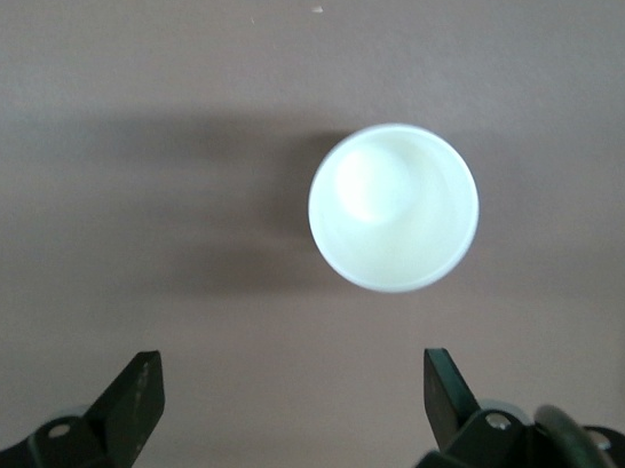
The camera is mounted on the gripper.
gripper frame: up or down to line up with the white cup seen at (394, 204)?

Up.

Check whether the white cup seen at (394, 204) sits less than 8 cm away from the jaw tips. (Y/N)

N.

